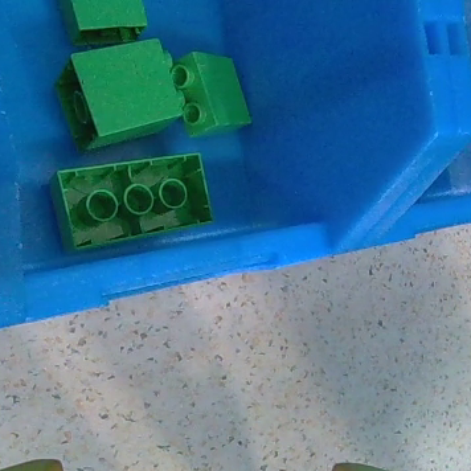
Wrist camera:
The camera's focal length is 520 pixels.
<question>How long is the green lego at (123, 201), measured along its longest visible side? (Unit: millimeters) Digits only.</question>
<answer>65</answer>
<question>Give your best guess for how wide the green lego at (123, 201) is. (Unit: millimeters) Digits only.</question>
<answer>32</answer>
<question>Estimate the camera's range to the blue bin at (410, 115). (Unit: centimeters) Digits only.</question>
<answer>17.0</answer>
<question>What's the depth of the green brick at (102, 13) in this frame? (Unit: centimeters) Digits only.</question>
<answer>21.2</answer>
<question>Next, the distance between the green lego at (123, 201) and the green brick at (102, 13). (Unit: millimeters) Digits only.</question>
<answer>79</answer>
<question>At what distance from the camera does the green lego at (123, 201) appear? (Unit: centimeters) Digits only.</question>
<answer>21.2</answer>
